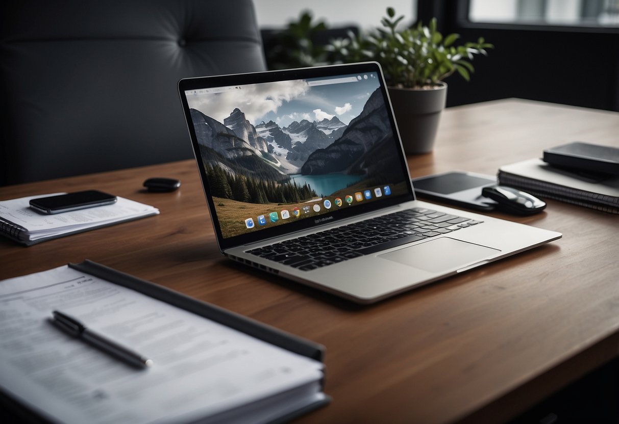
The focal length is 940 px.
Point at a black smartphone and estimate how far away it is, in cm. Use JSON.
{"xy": [72, 201], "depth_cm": 124.5}
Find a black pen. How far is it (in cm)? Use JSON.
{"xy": [98, 340], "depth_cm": 86.7}
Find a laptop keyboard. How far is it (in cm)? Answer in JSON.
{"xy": [362, 237], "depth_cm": 111.8}
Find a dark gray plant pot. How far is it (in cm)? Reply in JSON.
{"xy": [418, 115], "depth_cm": 156.1}
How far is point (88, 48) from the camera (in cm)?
169.0
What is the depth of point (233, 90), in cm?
113.3
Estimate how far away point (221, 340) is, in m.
0.872
